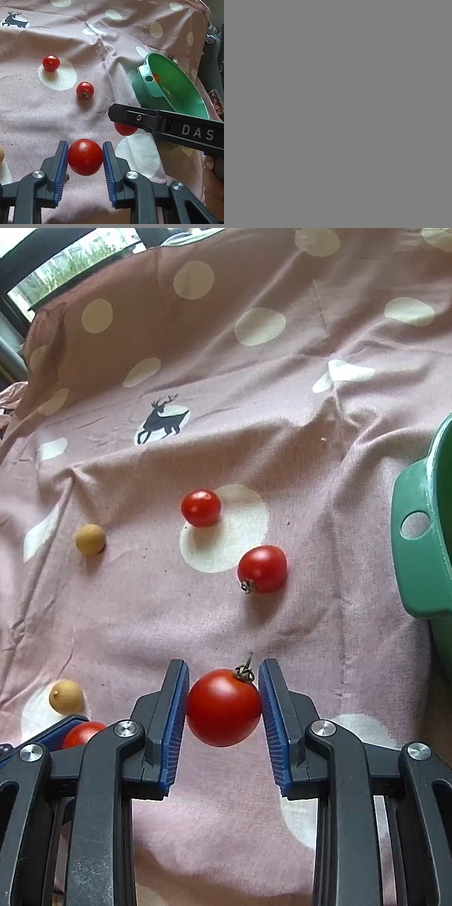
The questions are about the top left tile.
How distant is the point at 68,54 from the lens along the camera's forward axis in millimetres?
259

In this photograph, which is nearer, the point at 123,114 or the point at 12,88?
the point at 123,114

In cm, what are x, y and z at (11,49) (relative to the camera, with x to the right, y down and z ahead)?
(-16.1, -10.3, 19.5)

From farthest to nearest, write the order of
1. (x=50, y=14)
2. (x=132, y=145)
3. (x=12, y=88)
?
(x=50, y=14) > (x=132, y=145) > (x=12, y=88)

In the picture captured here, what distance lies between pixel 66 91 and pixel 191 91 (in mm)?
316

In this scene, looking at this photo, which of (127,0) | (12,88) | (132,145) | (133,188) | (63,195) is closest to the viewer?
(133,188)

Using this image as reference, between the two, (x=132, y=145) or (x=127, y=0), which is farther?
(x=127, y=0)

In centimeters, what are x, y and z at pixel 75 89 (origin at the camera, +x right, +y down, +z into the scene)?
(-6.0, -3.7, 24.3)

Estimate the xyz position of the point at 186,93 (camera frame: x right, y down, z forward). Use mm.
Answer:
(203, -46, 376)

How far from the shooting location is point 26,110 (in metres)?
0.177

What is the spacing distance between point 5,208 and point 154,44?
0.641m

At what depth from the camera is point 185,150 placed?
31.1 centimetres

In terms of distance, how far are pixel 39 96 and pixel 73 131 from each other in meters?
0.071

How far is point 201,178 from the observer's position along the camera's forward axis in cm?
30.8

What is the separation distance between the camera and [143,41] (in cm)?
53.8

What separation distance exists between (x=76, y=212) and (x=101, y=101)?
167 millimetres

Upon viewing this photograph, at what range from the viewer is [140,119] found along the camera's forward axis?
0.407ft

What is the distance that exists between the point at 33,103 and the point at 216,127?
0.203 metres

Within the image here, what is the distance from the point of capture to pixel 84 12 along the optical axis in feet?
1.291

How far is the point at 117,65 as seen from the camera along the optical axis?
28.9 centimetres

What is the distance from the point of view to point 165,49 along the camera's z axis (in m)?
0.577

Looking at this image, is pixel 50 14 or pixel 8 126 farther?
pixel 50 14

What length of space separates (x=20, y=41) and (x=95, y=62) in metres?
0.148
